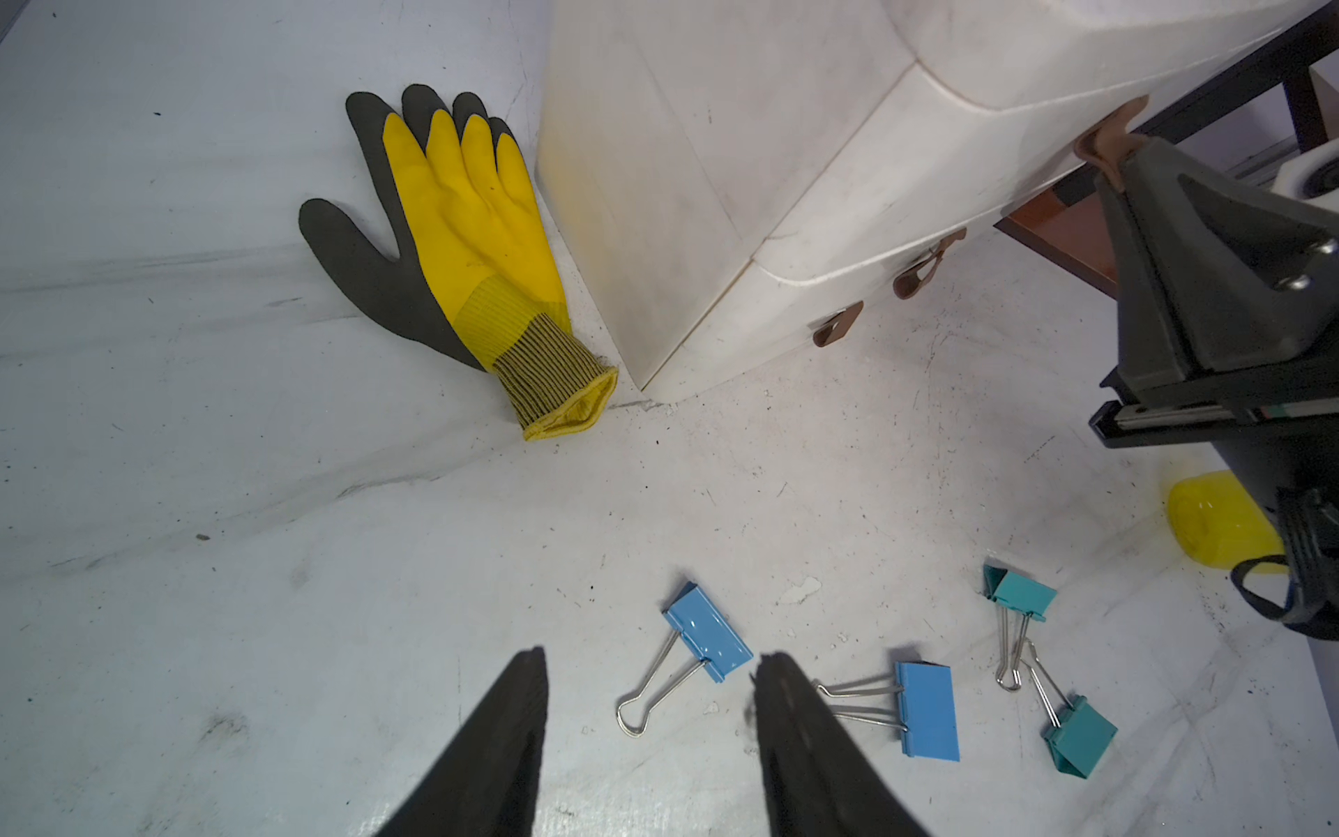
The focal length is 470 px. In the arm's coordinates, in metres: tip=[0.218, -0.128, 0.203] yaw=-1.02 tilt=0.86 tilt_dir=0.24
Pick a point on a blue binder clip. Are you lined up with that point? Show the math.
Blue binder clip: pixel (699, 626)
Spot straight below the gripper: (547, 622)
Offset right in the picture ≈ 0.087 m
Offset up in the picture ≈ -0.003 m
Picture right, in the arm's axes = (cos(yaw), sin(yaw)) = (cos(-1.02), sin(-1.02)) = (0.523, -0.852)
Picture up, in the arm's axes = (-sin(yaw), cos(yaw)) = (0.852, 0.523)
Move = offset right × picture right + offset up × picture up = 0.087 × (0.523, -0.852) + (-0.003) × (0.852, 0.523) = (0.043, -0.076) m
Goal = tip + move = (0.218, -0.128) + (0.043, -0.076) = (0.261, -0.204) m
Distance to move = √(0.043² + (-0.076)²) = 0.087 m
Lined up (within 0.02 m)? 0.087 ≥ 0.02, so no
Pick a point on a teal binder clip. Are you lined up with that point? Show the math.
Teal binder clip: pixel (1081, 734)
Spot straight below the gripper: (547, 622)
Offset right in the picture ≈ 0.389 m
Offset up in the picture ≈ -0.078 m
Picture right, in the arm's axes = (cos(yaw), sin(yaw)) = (cos(-1.02), sin(-1.02)) = (0.523, -0.852)
Picture up, in the arm's axes = (-sin(yaw), cos(yaw)) = (0.852, 0.523)
Move = offset right × picture right + offset up × picture up = 0.389 × (0.523, -0.852) + (-0.078) × (0.852, 0.523) = (0.137, -0.372) m
Goal = tip + move = (0.218, -0.128) + (0.137, -0.372) = (0.355, -0.500) m
Distance to move = √(0.137² + (-0.372)²) = 0.396 m
Lined up (within 0.02 m)? 0.396 ≥ 0.02, so no
